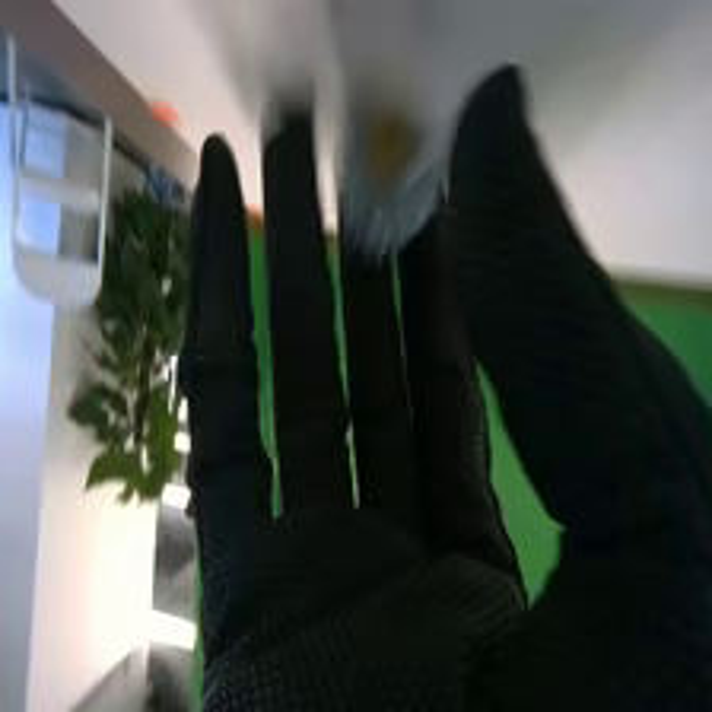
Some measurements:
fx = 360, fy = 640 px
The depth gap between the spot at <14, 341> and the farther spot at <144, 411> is 0.48 m.
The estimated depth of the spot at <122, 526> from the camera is 3.20 m.
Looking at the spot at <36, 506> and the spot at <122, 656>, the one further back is the spot at <122, 656>.
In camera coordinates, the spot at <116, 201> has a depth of 2.65 m.
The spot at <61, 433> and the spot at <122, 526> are 0.84 m apart.
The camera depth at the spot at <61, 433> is 2.57 m.
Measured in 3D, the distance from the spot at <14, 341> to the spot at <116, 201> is 0.84 m.
